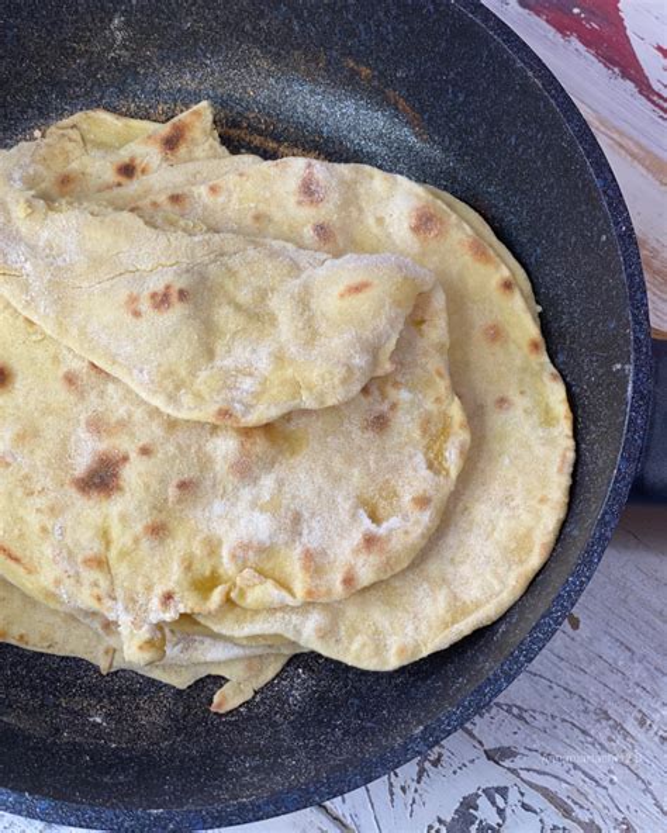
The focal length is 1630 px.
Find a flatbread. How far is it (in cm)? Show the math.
Location: (484, 383)
Edges: (366, 168), (476, 624)
Size in the image = √((476 − 366)² + (624 − 168)²) = 469 px
True size ≈ 14.5 cm
Depth = focal length × true size ÷ size in the image = 1630 × 14.5 ÷ 469 = 50.4 cm
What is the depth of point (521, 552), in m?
0.495
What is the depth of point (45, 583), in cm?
48.5
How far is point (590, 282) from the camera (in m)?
0.504
